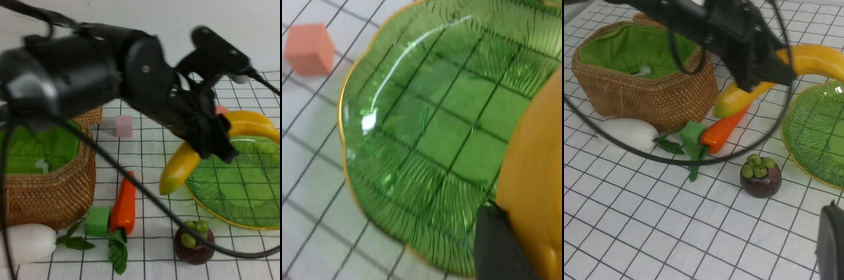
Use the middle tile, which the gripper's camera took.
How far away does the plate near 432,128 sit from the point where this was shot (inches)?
The plate near 432,128 sits about 12.9 inches away.

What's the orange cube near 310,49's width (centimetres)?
About 5.1 centimetres across.

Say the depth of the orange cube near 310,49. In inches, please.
About 13.2 inches from the camera.

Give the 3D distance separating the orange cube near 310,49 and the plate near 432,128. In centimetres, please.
Estimated: 13.9 centimetres.

